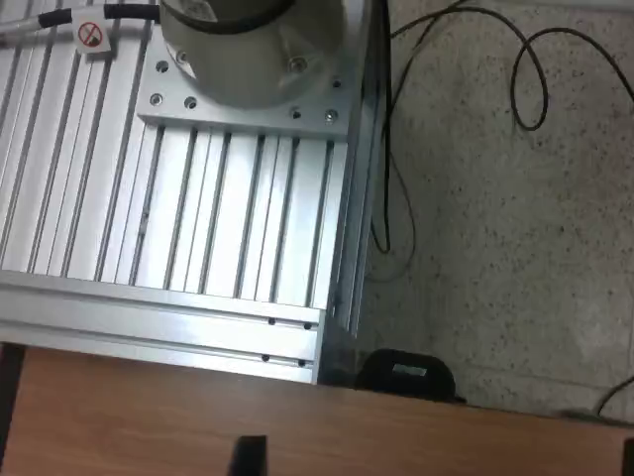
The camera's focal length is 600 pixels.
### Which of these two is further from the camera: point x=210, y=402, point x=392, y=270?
point x=392, y=270

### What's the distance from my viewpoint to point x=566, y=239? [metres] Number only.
1.27

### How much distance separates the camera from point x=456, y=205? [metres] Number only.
1.31

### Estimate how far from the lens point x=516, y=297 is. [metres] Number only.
1.25

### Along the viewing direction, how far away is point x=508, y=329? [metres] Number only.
1.24

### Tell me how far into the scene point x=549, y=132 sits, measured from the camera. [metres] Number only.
1.32

